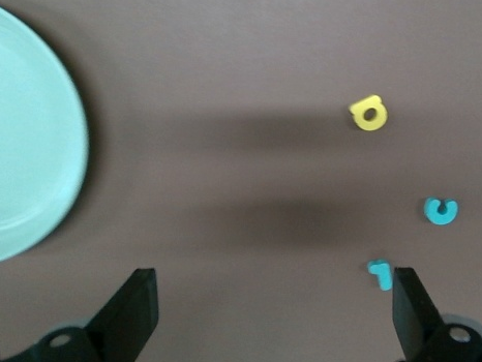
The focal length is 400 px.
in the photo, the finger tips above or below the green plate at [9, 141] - below
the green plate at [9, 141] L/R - left
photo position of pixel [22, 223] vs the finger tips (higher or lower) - higher
